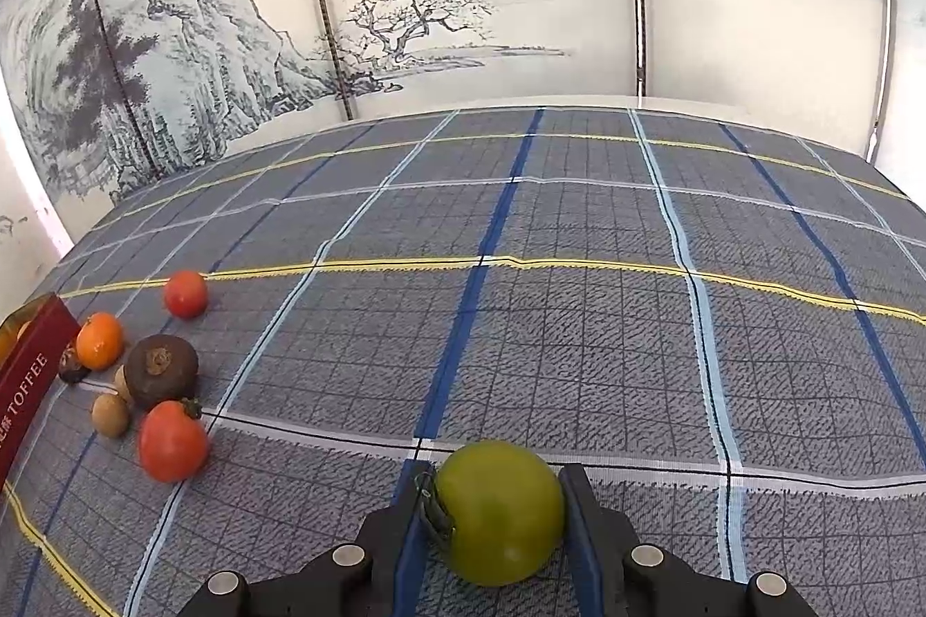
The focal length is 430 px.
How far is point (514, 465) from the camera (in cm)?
10.1
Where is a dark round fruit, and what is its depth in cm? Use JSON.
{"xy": [160, 367], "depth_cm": 15.7}
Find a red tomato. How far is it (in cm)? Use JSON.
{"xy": [183, 292], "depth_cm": 20.8}
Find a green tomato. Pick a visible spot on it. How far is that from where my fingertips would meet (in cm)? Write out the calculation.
Where the fingertips would meet: pixel (498, 481), depth ≈ 12.9 cm
Green tomato: pixel (502, 499), depth ≈ 9.5 cm
Forward = object depth - fingertip depth = 9.5 - 12.9 = -3.4 cm
Right of the fingertips ≈ 0.1 cm
Down from the fingertips ≈ -0.5 cm
Distance = √(forward² + right² + down²) = √((-3.4)² + 0.1² + (-0.5)²) = 3.4 cm
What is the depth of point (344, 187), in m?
0.32
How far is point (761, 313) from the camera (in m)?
0.17
